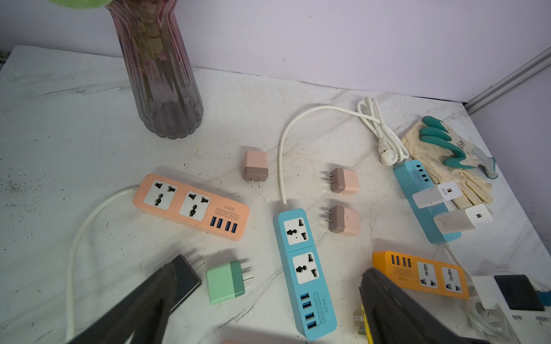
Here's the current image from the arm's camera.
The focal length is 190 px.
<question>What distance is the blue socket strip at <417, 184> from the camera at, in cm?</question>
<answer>39.8 centimeters</answer>
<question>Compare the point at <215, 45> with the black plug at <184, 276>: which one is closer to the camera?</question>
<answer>The black plug at <184, 276></answer>
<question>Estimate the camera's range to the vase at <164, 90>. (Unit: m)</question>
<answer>0.269 meters</answer>
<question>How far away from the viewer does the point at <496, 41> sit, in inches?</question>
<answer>17.4 inches</answer>
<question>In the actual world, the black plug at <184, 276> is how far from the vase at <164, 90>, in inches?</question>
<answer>9.3 inches</answer>
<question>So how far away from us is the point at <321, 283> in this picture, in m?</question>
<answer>0.278 meters</answer>
